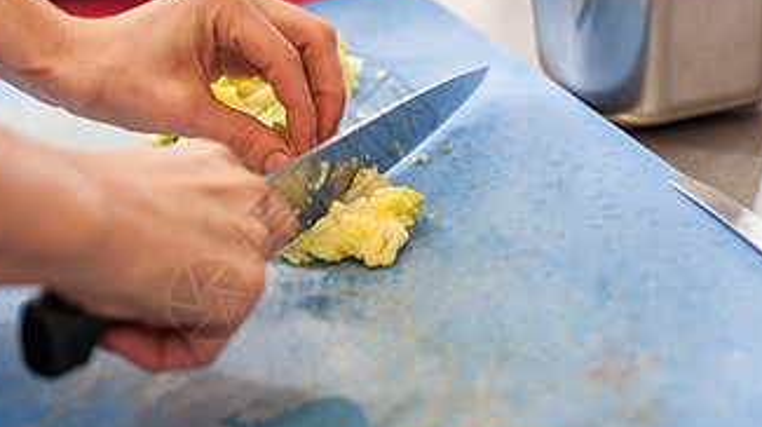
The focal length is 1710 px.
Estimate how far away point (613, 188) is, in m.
0.965
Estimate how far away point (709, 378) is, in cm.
83.5
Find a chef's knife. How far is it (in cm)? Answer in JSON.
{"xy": [294, 186], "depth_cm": 93.0}
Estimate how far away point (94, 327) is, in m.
0.784
